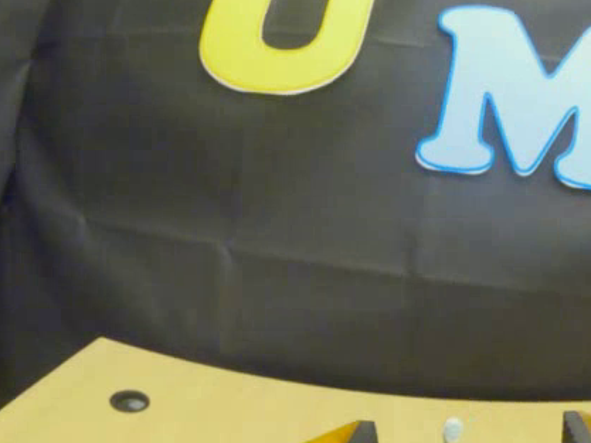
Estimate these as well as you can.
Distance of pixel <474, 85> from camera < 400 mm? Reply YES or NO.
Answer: NO
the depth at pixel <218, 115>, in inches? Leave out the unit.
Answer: 32.8
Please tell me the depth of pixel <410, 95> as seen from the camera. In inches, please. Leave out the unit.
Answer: 29.7
